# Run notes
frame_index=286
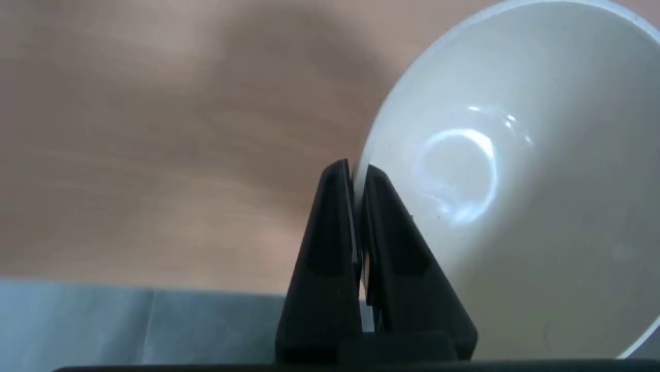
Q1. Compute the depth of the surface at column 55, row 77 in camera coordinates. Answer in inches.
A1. 8.0 in

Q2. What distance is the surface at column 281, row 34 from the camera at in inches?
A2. 9.4 in

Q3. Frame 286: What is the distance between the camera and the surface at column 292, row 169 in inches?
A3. 9.0 in

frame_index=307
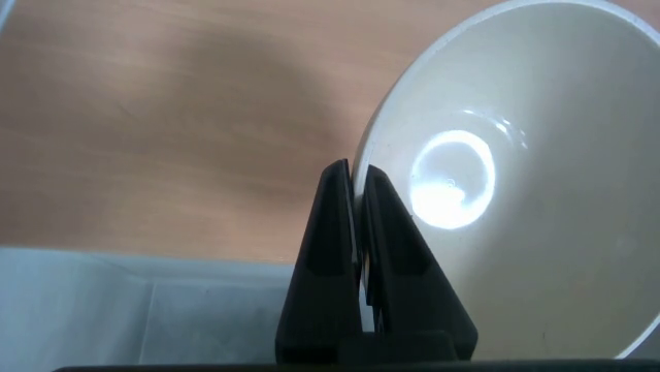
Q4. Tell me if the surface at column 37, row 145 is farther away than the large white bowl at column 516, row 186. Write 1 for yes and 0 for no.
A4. 1

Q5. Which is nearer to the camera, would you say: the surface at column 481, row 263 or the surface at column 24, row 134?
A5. The surface at column 481, row 263

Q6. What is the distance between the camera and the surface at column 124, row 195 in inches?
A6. 9.8 in

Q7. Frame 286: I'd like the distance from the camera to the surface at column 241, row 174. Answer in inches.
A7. 8.7 in

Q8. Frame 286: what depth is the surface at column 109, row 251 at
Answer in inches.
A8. 7.8 in

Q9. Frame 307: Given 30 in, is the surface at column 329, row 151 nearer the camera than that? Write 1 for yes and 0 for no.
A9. 1

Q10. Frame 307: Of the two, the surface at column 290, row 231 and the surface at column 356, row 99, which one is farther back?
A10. The surface at column 356, row 99

